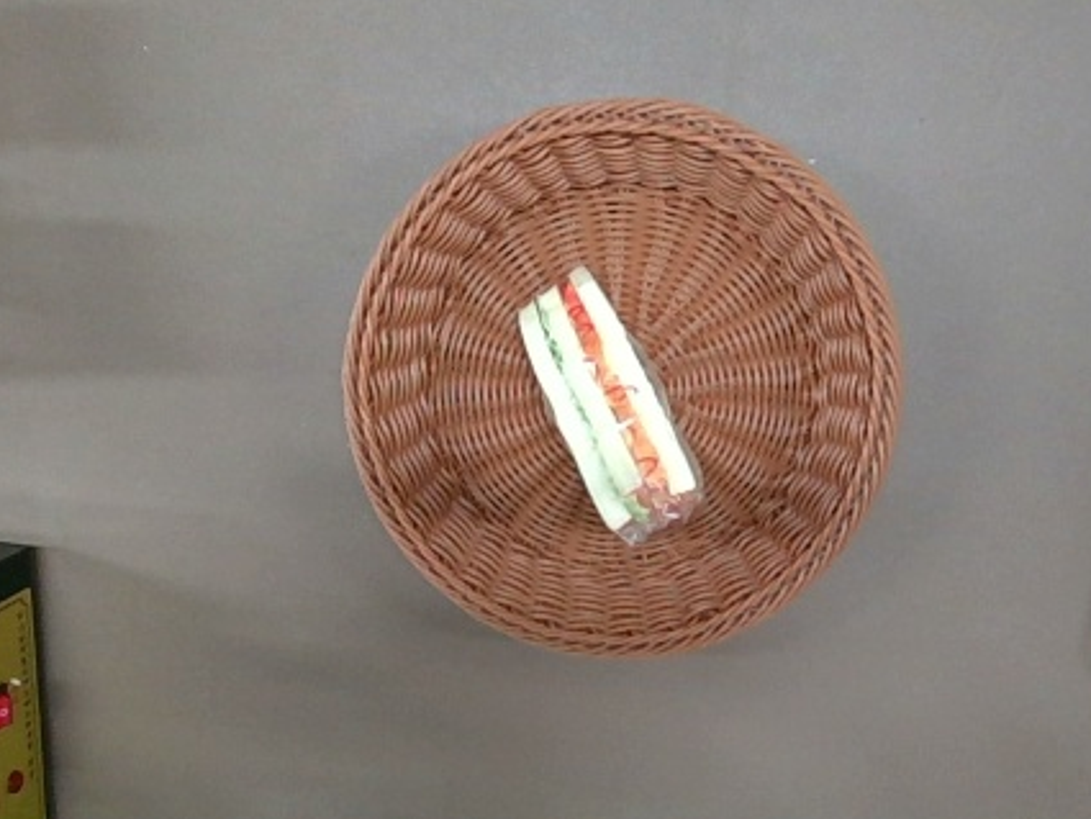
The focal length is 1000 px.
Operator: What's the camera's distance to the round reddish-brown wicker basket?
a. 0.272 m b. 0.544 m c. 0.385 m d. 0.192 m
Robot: b
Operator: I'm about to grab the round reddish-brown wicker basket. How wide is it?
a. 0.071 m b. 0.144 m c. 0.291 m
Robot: c
